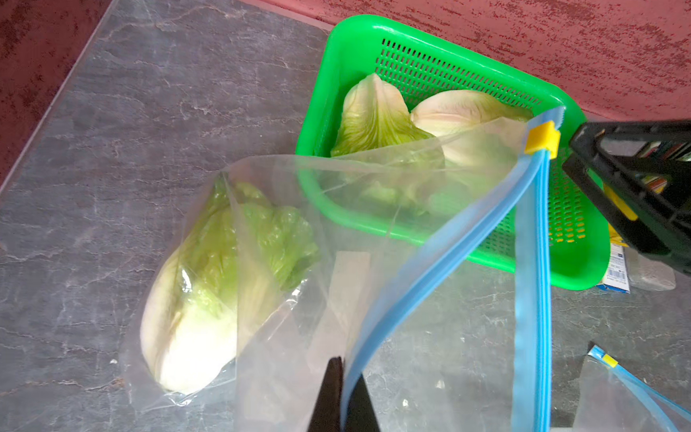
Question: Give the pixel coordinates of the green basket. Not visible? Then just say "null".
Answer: (583, 266)

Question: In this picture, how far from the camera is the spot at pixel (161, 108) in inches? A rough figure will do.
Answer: 14 inches

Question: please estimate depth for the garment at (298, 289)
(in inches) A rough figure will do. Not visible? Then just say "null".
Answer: null

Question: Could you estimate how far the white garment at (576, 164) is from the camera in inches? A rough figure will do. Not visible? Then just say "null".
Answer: null

